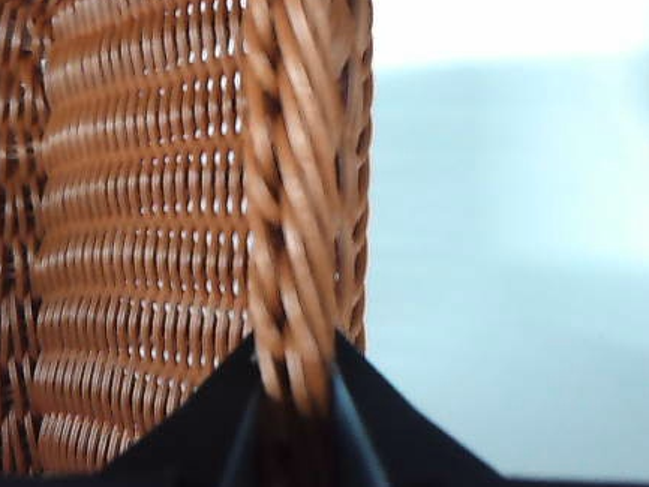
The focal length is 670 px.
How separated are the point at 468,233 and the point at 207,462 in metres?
0.29

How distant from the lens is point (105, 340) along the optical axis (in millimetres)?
218

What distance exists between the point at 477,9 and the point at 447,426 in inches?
9.86

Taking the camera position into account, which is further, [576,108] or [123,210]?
[576,108]

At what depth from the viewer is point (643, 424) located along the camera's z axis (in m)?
0.30

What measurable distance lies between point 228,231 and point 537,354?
191mm

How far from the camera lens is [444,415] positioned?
1.064 ft

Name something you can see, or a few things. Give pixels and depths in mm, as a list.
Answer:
- reddish-brown wicker basket [75, 204]: 230 mm

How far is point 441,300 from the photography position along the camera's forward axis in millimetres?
347

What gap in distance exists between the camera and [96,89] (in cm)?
22.7

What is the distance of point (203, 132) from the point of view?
0.651 ft

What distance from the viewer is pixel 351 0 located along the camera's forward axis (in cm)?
13.7

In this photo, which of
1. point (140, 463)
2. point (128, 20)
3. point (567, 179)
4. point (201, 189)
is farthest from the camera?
point (567, 179)

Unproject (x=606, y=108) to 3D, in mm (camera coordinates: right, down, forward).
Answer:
(149, -72, 363)

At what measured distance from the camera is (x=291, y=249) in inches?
4.24

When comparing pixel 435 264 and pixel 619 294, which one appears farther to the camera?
pixel 435 264

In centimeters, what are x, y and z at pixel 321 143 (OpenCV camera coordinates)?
(0.0, -1.6, 10.8)

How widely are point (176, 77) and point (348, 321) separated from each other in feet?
0.35
